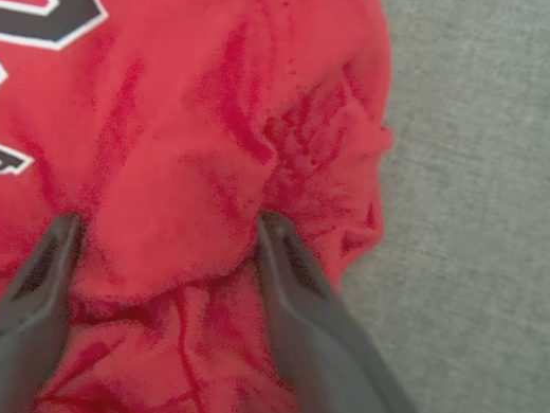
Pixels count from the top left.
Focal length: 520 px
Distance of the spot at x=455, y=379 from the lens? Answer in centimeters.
10cm
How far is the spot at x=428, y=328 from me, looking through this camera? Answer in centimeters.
10cm
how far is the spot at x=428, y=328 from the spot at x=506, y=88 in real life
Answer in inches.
2in
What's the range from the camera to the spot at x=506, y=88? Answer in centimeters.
12cm
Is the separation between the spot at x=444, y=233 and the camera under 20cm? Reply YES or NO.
YES
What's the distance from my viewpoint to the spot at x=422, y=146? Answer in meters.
0.11m
